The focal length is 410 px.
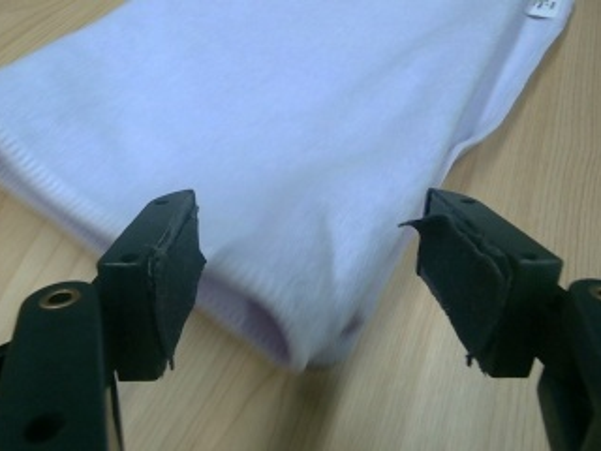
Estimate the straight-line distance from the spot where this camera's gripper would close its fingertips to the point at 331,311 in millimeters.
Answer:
20

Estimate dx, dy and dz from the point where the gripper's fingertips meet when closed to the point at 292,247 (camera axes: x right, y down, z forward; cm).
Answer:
(-0.8, 0.1, 2.0)

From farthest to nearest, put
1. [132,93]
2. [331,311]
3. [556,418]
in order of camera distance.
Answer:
[132,93] > [331,311] > [556,418]

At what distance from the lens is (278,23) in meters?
0.218

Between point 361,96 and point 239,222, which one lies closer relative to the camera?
point 239,222

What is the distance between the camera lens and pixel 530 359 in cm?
7.8

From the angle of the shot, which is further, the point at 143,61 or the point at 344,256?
the point at 143,61

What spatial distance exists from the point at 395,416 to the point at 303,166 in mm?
97

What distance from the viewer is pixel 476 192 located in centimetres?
18.5

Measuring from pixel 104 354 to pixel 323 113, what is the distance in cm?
15.1

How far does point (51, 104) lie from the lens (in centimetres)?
16.5

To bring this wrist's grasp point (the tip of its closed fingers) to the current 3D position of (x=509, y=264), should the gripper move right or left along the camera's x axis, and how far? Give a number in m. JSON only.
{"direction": "right", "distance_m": 0.032}

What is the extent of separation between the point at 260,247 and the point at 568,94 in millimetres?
205

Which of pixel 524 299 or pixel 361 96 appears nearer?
pixel 524 299

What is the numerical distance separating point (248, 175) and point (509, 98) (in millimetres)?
147

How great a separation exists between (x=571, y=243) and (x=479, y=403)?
8.4 cm

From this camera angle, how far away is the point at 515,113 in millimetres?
217

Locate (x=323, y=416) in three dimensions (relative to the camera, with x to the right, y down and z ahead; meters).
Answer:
(0.007, 0.059, 0.127)

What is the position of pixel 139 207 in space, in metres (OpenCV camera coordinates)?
(-0.061, -0.007, 0.150)

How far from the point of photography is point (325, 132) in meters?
0.180

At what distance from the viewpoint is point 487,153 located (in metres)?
0.200

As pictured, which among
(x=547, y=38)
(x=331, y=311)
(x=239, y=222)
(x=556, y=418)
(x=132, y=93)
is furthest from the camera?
(x=547, y=38)

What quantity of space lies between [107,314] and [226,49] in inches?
6.67

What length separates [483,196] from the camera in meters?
0.184

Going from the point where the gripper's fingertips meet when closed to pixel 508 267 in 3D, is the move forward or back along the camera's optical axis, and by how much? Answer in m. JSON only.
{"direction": "back", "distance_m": 0.040}

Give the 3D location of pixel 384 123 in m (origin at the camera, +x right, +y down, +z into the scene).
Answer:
(0.037, -0.045, 0.181)

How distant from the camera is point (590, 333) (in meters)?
0.063
